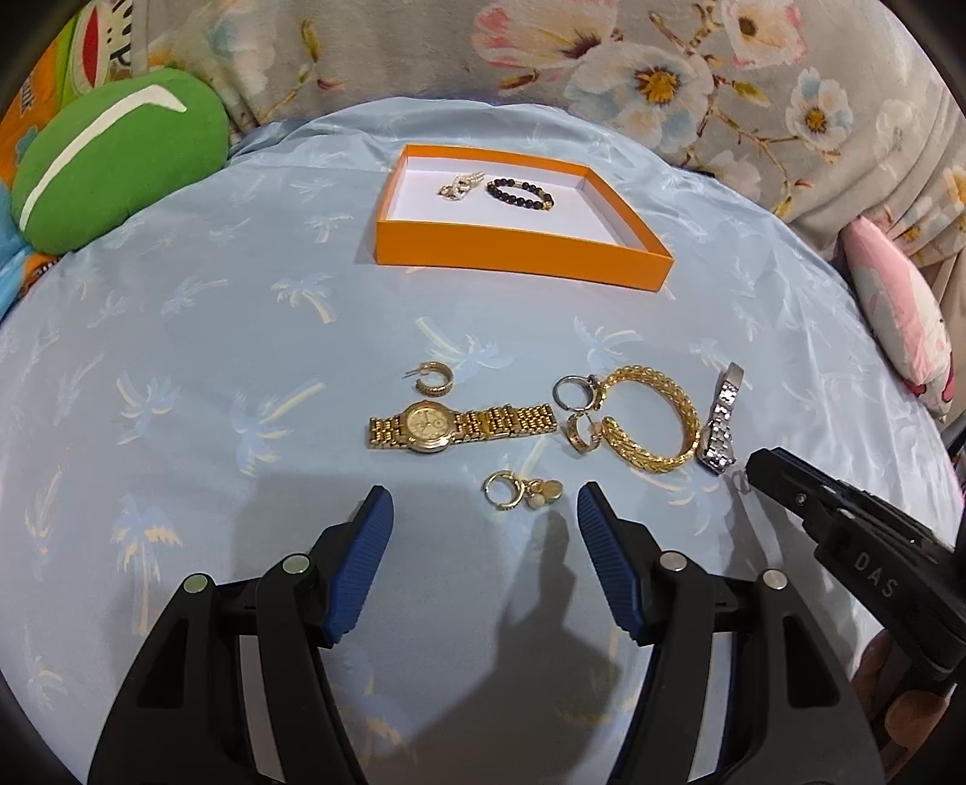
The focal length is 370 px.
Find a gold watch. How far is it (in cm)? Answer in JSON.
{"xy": [427, 426], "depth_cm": 14.4}
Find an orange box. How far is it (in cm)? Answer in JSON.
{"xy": [508, 246], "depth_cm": 21.9}
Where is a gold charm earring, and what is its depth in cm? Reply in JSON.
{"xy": [434, 366], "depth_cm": 16.8}
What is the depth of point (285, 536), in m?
0.110
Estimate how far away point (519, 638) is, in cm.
10.1
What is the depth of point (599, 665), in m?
0.096
